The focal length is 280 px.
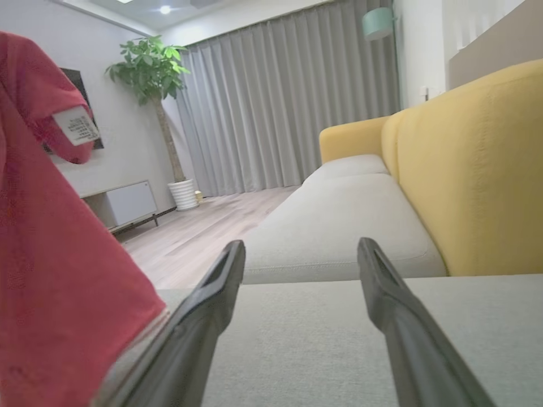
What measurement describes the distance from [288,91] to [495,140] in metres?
3.622

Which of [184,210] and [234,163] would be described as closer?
[184,210]

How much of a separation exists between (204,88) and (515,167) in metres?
4.245

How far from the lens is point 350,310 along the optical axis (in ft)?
1.174

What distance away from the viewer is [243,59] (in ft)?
12.697

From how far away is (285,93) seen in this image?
3799 millimetres

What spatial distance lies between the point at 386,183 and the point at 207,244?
1369 millimetres

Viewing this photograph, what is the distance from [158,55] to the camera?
3377 millimetres

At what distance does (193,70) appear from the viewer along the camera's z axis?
13.575 feet

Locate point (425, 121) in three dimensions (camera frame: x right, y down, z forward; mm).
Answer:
(448, -239, 789)

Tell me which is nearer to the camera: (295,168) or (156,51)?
(156,51)

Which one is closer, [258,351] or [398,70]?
[258,351]

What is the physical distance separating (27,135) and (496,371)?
480mm

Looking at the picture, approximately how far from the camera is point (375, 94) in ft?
11.341

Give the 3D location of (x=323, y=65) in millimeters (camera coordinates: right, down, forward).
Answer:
(655, -1724, 3575)

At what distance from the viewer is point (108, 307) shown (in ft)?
0.991

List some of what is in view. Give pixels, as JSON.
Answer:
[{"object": "label", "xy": [76, 125]}]

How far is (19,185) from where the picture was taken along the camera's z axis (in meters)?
0.268
